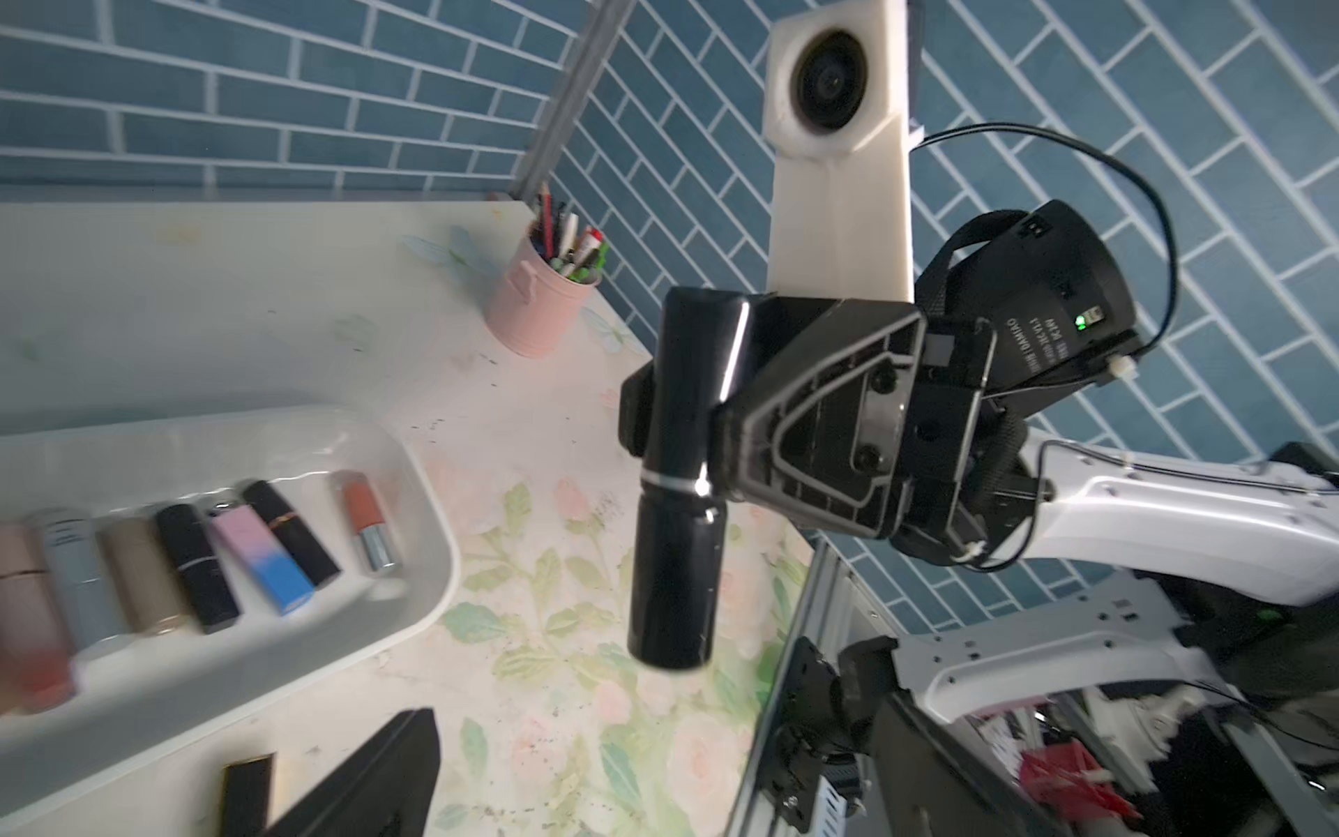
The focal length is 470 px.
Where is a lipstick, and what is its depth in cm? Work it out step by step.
Pixel: (360, 501)
Endpoints: (349, 475), (388, 571)
Span in the image = sqrt((388 - 349)**2 + (571 - 475)**2) = 104 px
Real span ~ 7.8 cm
Distance = focal length * real span / span in the image = 470 * 7.8 / 104 = 35.2 cm
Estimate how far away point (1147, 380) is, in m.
0.514
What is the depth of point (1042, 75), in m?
0.468
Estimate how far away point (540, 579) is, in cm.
42.9
